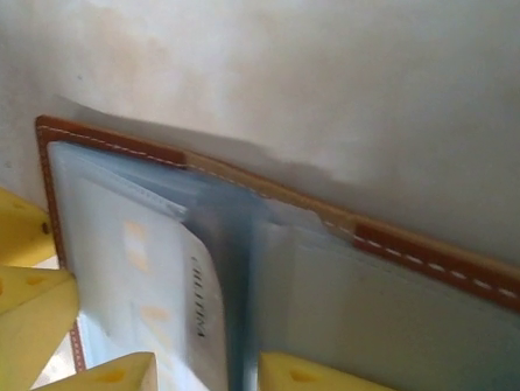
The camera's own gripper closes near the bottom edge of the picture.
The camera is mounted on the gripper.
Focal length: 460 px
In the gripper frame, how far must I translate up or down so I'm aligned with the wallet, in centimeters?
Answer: 2.2 cm up
